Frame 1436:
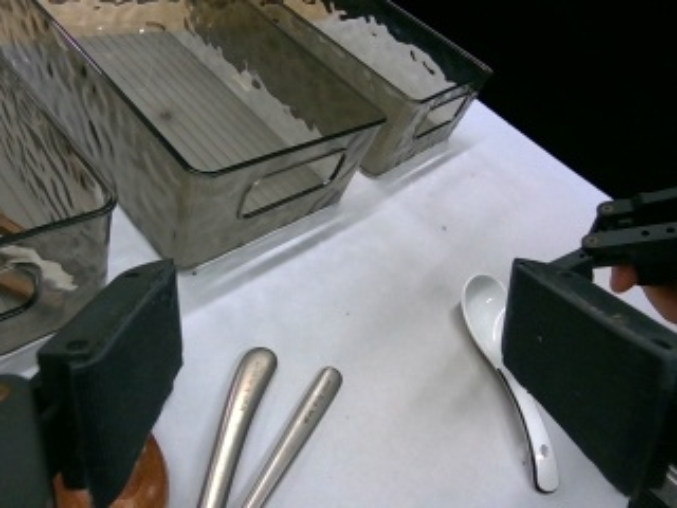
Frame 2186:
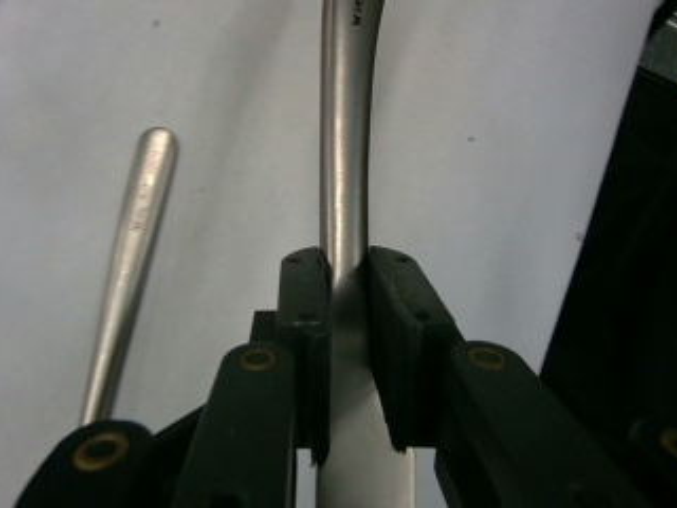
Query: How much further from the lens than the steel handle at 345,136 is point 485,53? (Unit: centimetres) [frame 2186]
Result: 10.2 centimeters
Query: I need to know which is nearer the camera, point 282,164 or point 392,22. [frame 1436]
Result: point 282,164
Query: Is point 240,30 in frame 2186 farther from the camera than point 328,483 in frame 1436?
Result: no
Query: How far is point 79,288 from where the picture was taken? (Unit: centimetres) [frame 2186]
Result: 14.6 centimeters
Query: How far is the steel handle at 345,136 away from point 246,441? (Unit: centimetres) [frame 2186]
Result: 6.3 centimeters
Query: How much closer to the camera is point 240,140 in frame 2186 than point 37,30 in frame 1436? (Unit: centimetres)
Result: 8.7 centimeters
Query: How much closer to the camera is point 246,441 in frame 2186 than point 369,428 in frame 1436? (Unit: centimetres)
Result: 19.0 centimeters
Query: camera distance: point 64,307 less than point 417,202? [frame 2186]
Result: yes
